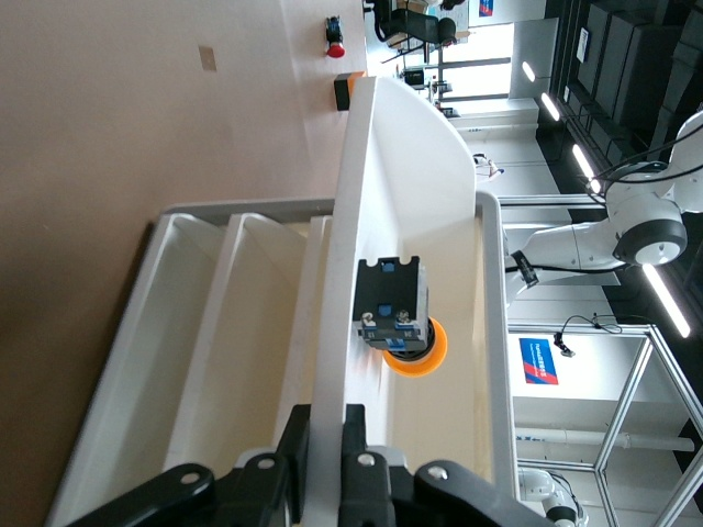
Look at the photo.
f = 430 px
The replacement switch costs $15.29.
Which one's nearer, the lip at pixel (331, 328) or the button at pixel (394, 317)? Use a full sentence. Between the lip at pixel (331, 328) and the button at pixel (394, 317), the one more in the foreground is the lip.
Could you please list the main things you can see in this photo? I can see a black gripper, pale bins, push-button parts, a white robot arm, a metal frame, blue and red signs, and ceiling lights.
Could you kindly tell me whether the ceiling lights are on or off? They are switched on.
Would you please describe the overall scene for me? This appears to be a robotics workspace, seen sideways from a camera near a black gripper. The gripper is at a pale bin, and a part with an orange ring is in view close to it. A brown surface lies on one side, while another robot arm, metal framing and a bright room fill the other.
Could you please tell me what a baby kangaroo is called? A baby kangaroo is called a joey.
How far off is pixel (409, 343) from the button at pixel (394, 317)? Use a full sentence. As the crow flies, the button at pixel (394, 317) to pixel (409, 343) is 27 millimeters.
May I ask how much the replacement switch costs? The replacement switch costs $15.29.
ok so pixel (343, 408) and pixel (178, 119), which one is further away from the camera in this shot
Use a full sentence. Checking pixel (343, 408) against pixel (178, 119), the farther from the camera turns out to be pixel (178, 119).
